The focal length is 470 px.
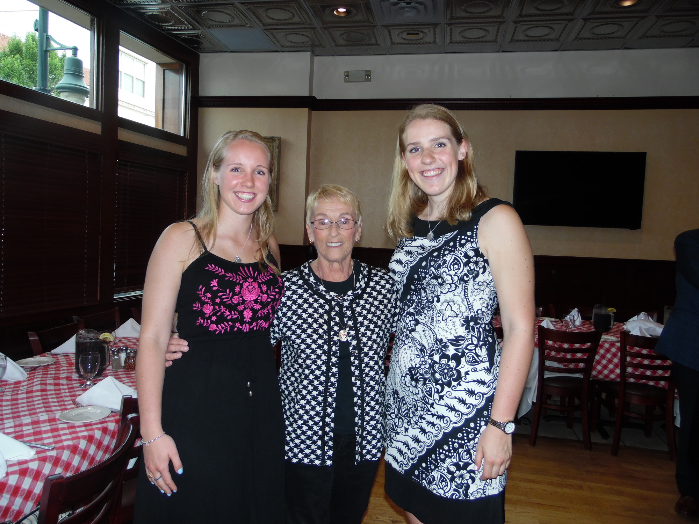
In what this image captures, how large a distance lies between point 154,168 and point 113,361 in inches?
162

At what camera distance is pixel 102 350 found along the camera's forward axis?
2430 mm

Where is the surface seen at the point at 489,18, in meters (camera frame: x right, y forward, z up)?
(1.65, 5.57, 2.87)

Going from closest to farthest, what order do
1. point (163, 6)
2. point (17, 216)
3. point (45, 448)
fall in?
point (45, 448), point (17, 216), point (163, 6)

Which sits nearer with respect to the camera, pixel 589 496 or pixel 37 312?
pixel 589 496

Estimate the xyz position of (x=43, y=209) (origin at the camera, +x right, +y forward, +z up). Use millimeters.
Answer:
(-3036, 4703, 526)

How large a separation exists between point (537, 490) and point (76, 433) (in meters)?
2.87

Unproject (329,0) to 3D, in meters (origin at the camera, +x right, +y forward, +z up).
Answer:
(-0.22, 5.22, 2.88)

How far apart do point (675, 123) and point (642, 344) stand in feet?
13.9

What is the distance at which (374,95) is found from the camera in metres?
6.95

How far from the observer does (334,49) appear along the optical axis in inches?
265

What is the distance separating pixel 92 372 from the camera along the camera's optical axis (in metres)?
2.35

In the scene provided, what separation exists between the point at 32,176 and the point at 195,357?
4142 mm

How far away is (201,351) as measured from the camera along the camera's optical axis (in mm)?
1511

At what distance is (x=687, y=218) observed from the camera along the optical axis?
6340 millimetres

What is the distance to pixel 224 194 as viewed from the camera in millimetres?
1622

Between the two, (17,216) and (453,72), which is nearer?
(17,216)

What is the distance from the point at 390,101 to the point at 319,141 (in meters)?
1.21

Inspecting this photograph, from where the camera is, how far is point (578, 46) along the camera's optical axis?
629 cm

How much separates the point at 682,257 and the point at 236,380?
2.51 metres

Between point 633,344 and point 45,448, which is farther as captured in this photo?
point 633,344

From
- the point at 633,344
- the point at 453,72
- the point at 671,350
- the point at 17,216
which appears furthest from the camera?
the point at 453,72

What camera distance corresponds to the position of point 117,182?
5.55m
